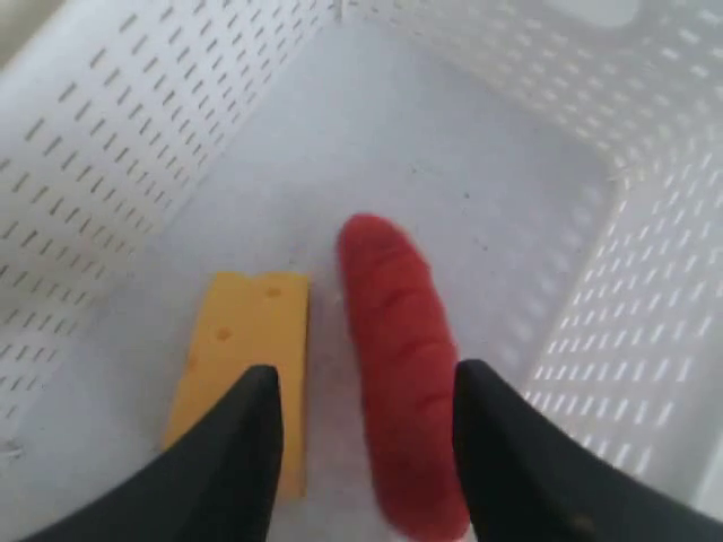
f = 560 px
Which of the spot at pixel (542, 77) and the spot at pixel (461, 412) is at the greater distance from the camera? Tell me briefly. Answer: The spot at pixel (542, 77) is farther.
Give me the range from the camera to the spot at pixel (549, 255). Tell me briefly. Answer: That's 19.2 cm.
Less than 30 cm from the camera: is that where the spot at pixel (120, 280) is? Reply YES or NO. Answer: YES.
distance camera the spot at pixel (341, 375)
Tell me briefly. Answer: Its depth is about 17.9 cm.
